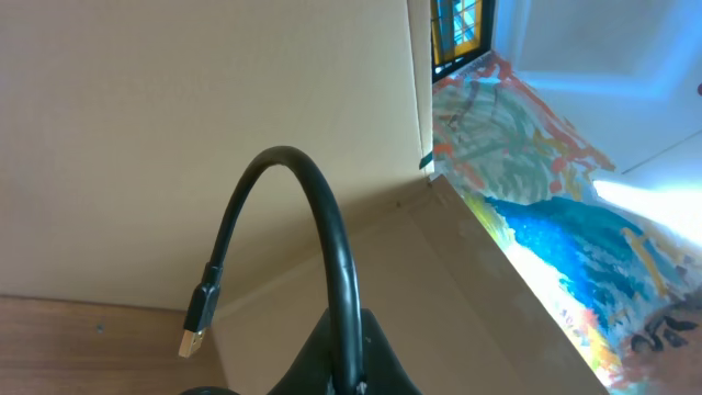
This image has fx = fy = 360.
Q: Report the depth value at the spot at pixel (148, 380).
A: 71.4 cm
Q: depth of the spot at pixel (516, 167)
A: 262.8 cm
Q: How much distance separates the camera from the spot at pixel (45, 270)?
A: 54.8 cm
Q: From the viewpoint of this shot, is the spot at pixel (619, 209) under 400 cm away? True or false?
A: true
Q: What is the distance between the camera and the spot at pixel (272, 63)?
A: 44.7 cm
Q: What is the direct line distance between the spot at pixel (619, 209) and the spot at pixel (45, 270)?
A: 283.7 cm
